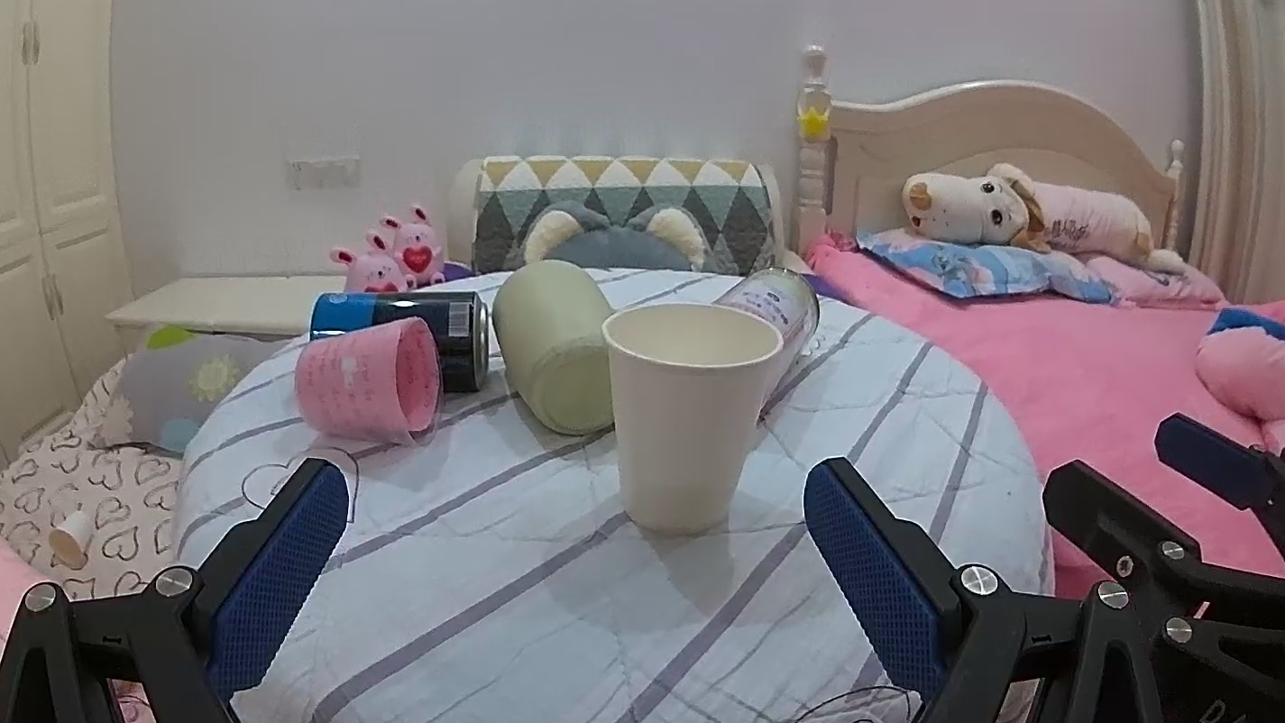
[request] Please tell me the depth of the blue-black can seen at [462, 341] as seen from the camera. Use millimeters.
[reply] About 327 millimeters.
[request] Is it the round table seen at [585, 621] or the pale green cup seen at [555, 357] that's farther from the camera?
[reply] The pale green cup.
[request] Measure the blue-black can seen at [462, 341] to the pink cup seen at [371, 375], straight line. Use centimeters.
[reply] About 7.5 centimeters.
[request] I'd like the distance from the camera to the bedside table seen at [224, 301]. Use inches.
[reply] About 51.6 inches.
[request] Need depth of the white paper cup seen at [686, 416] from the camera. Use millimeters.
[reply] About 197 millimeters.
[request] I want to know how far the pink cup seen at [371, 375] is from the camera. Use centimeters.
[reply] About 26.2 centimeters.
